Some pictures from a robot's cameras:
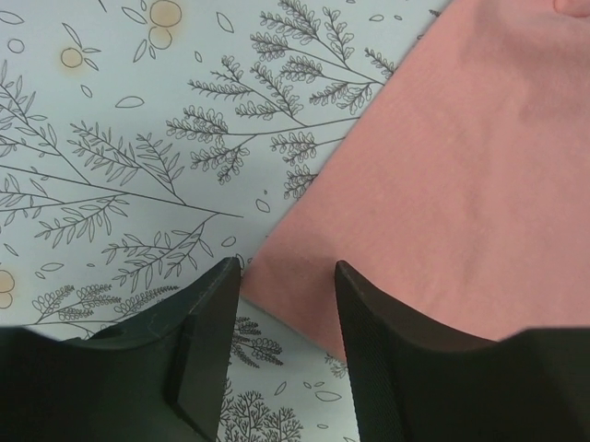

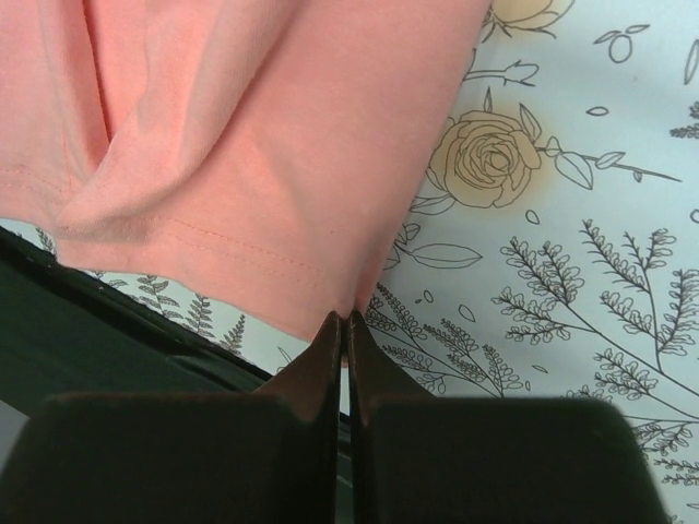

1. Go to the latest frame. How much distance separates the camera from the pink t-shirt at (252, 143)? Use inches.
5.2 inches
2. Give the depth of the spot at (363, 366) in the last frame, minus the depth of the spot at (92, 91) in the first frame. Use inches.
-2.0 inches
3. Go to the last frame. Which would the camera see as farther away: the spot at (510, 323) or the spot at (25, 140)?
the spot at (25, 140)
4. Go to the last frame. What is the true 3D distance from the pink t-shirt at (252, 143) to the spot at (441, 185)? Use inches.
2.3 inches
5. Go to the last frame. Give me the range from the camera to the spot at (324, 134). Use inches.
4.9 inches
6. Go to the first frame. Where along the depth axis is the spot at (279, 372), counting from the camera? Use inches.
6.1 inches
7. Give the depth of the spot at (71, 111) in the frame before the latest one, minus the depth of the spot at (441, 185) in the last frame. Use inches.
1.0 inches
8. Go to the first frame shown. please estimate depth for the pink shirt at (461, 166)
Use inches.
6.0 inches
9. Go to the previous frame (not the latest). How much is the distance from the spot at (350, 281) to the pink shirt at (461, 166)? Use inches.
3.1 inches
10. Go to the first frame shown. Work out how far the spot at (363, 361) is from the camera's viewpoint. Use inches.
3.6 inches
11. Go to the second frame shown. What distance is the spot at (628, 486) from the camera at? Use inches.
1.2 inches
